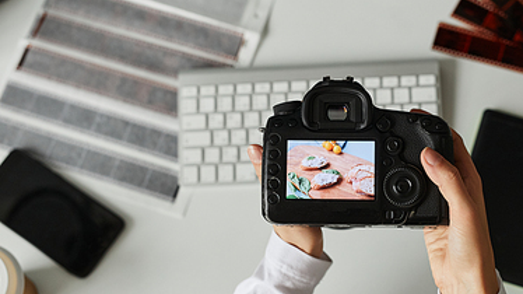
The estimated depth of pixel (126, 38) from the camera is 30.3 inches.
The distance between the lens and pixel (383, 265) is 28.3 inches.
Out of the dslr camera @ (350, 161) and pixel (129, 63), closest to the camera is the dslr camera @ (350, 161).
